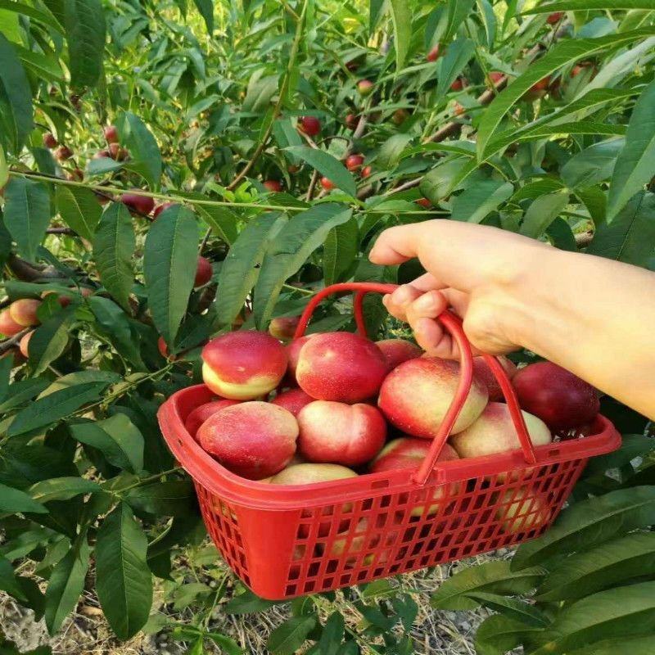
> Which one's nearer, the basket handle seen at (463, 378) or the spot at pixel (279, 201)?
basket handle seen at (463, 378)
> Less than 300 mm between the lens and the green leaf seen at (171, 267)?
No.
> depth from camera for the red plastic basket
(in millimetres)
586
> How far is the basket handle seen at (463, 378) located from the green leaf seen at (171, 267)? (in millimetres)
218
> what is distance of the nectarine seen at (427, 396) to the camera
(in millimetres)
608
> What's the range from the camera to the spot at pixel (602, 562)? (in millimetres)
581
> Are the camera and the spot at pixel (449, 474) less than 400 mm apart?
No.
> Camera-to-spot at pixel (610, 544) range? (in millimetres)
591
